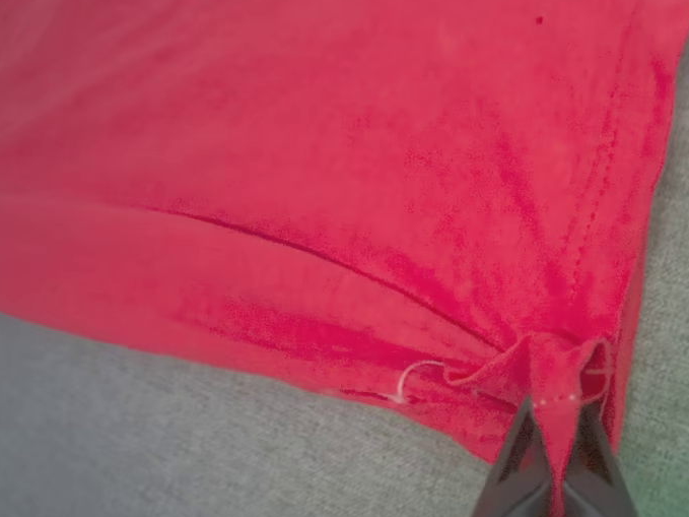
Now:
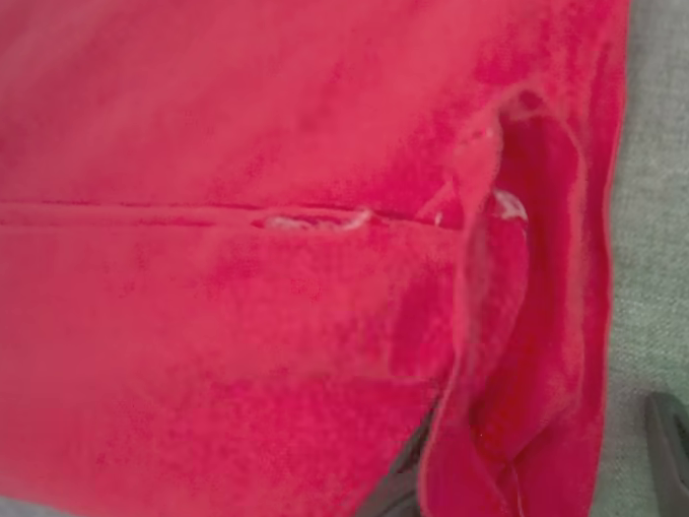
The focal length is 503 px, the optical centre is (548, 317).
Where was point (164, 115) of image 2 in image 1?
out of view
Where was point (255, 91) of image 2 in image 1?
out of view
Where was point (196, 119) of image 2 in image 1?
out of view
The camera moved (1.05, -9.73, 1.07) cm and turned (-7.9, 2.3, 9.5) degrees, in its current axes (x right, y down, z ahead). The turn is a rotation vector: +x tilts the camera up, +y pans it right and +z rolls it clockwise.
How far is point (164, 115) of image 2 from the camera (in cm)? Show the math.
In image 1: out of view, so can't triangulate
Estimated depth ~ 11.4 cm
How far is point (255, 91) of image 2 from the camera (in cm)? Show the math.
In image 1: out of view, so can't triangulate
Estimated depth ~ 10.9 cm
